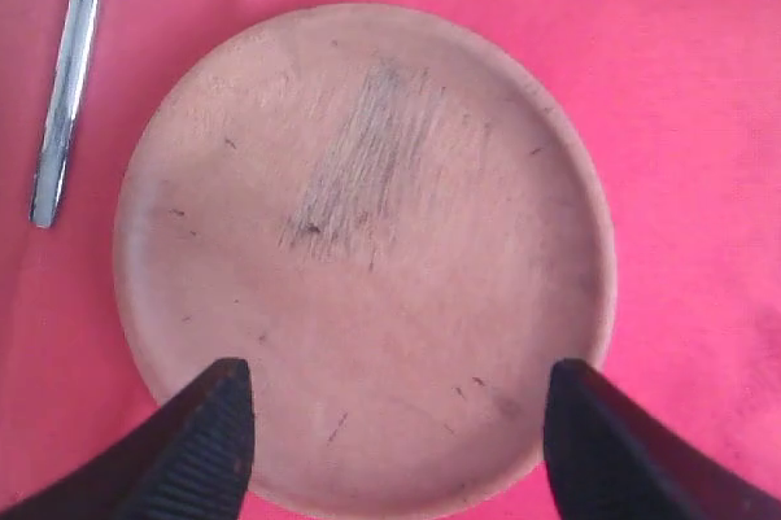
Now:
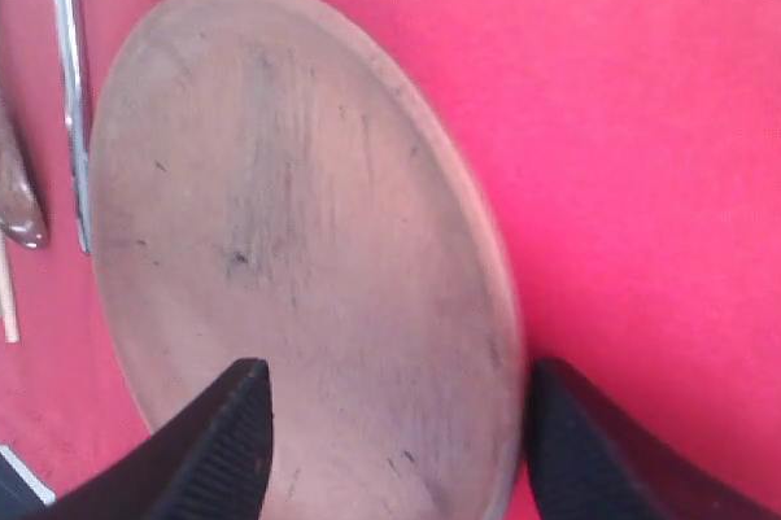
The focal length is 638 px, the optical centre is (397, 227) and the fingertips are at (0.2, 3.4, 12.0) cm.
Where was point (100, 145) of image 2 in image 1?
[166, 116]
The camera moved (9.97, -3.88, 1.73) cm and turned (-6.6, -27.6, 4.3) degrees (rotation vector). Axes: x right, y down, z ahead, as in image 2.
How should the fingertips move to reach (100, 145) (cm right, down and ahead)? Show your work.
Same point in image 1: (166, 116)
Lens distortion: small
Corrected for the turn = (166, 116) rotated by (6.6, 27.6, -4.3) degrees = (471, 51)
Shift in x = 471 - 100 = 371 px
Pixels from centre = 471 - 397 = 74 px
Depth = (focal length * move right - pixels from centre * move ahead) / shift = (638 * 9.97 - 74 * 1.73) / 371 = (6360.86 - 128.02) / 371 = 6232.84 / 371 = 16.8 cm
Right of the camera = (x - centre x) * depth / focal length = (100 - 397) * 16.8 / 638 = -7.8 cm
Down from the camera = (y - centre y) * depth / focal length = (145 - 227) * 16.8 / 638 = -2.2 cm
Offset = (right, down, depth) - fingertips = (-7.8, -2.2, 16.8) - (0.2, 3.4, 12.0) = (-8.0, -5.6, 4.8) cm
If I closed now, would that point be between the fingertips? no
